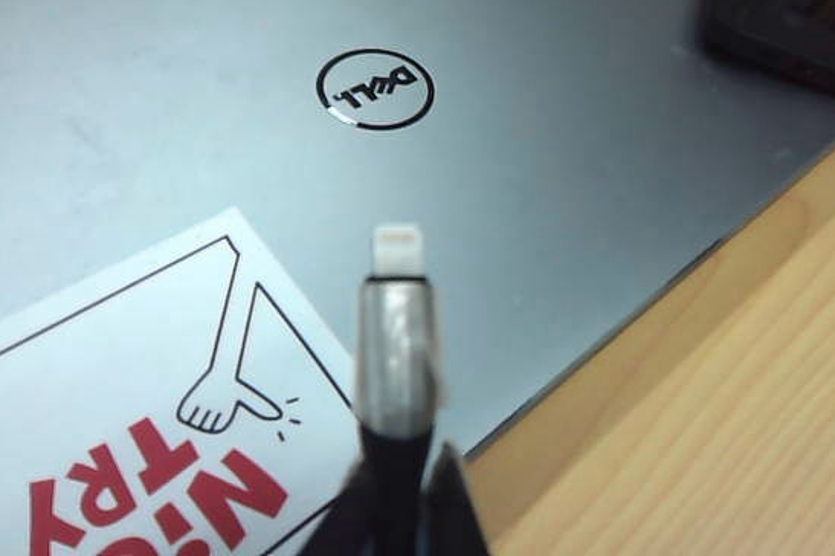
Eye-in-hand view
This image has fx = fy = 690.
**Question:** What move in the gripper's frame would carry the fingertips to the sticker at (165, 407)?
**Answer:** left 64mm / down 44mm / forward 53mm

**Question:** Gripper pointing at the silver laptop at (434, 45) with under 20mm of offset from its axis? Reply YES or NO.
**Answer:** YES

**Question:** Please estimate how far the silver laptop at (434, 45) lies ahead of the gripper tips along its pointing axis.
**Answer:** 189mm

